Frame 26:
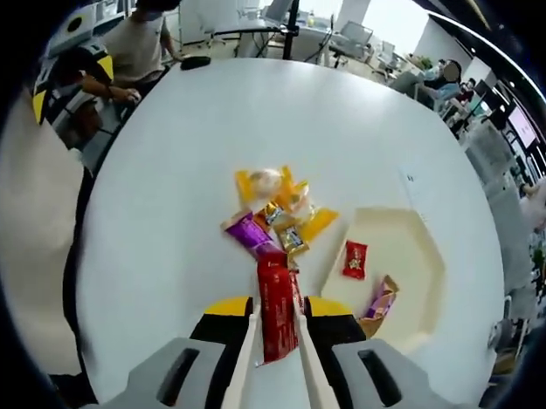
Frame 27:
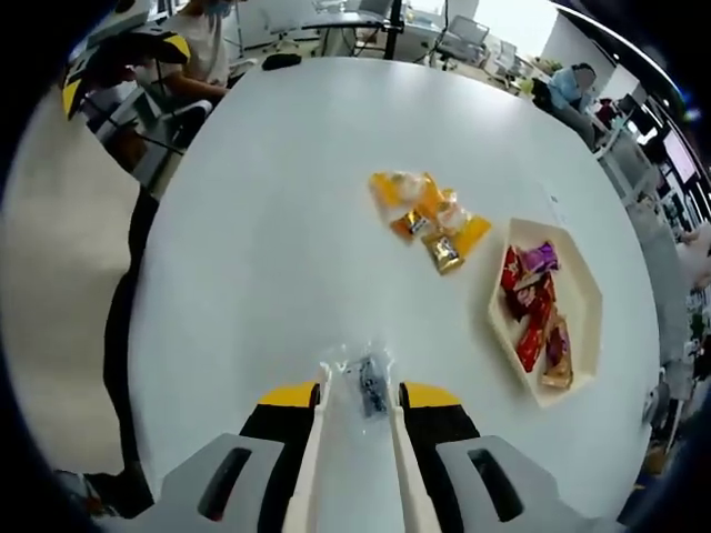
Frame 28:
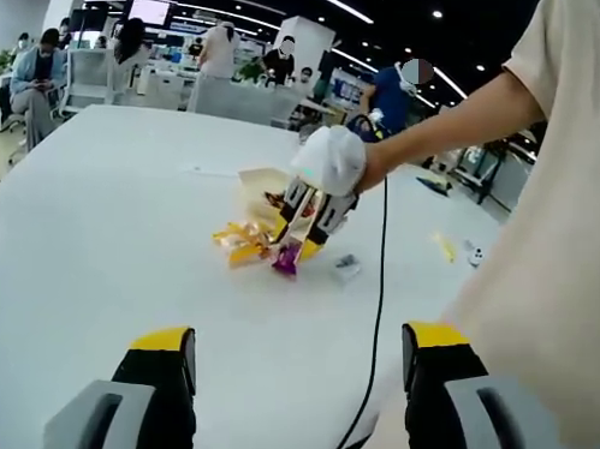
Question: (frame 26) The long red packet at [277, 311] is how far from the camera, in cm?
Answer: 11.3 cm, roughly.

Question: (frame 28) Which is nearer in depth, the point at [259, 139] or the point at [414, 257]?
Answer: The nearer one is the point at [414, 257].

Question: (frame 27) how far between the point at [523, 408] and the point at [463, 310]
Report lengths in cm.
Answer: It comes to 12.9 cm.

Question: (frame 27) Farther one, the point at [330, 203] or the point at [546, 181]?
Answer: The more distant is the point at [546, 181].

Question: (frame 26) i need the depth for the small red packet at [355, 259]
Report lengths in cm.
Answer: That's 19.3 cm.

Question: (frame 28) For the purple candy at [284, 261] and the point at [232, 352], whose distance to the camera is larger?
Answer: The purple candy at [284, 261], by depth.

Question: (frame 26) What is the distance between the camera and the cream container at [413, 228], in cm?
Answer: Roughly 21.8 cm from the viewpoint.

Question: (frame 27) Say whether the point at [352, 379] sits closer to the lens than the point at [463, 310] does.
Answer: yes

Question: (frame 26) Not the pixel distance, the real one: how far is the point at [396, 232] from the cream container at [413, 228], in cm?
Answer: The distance is about 3.3 cm.

